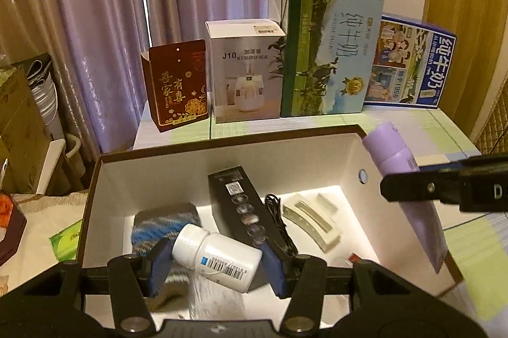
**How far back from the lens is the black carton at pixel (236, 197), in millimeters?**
309 mm.

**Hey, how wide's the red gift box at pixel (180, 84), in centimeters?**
11.6 cm.

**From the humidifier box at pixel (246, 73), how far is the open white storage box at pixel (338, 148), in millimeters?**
226 mm.

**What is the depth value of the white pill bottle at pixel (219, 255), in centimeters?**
14.0 cm.

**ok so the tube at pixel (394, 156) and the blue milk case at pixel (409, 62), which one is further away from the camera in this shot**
The blue milk case.

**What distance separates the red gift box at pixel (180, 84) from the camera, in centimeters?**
49.5 cm.

